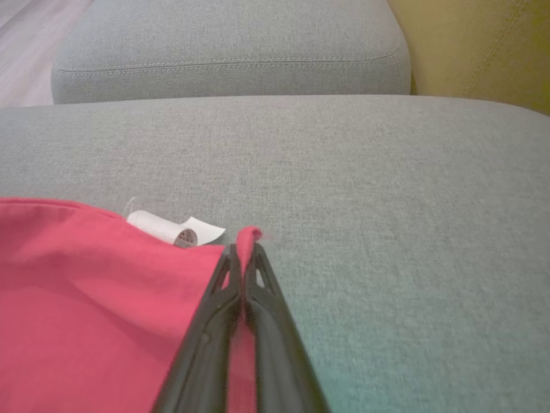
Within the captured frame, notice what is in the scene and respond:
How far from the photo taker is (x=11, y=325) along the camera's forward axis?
0.402ft

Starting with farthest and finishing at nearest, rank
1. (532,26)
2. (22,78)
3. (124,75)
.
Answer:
(22,78) > (124,75) > (532,26)

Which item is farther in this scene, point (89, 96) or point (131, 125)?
point (89, 96)

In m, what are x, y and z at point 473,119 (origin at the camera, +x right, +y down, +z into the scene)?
(0.174, -0.076, 0.274)

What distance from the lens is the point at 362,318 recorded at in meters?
0.147

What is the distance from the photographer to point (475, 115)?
0.280m

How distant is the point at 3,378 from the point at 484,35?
1.743ft

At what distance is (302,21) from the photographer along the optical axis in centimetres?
41.0

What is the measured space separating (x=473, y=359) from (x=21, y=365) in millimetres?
220

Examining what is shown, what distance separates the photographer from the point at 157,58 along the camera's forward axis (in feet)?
1.262

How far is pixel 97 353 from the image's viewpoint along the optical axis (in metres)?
0.121

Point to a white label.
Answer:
(173, 230)

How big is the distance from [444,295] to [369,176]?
0.089 meters

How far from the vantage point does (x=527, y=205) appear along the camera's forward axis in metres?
0.206

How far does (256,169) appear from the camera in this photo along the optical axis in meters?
0.208

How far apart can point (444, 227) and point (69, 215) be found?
214 mm

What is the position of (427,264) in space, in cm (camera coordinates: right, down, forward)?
(8.6, 3.4, 16.9)

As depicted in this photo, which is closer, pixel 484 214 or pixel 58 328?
pixel 58 328
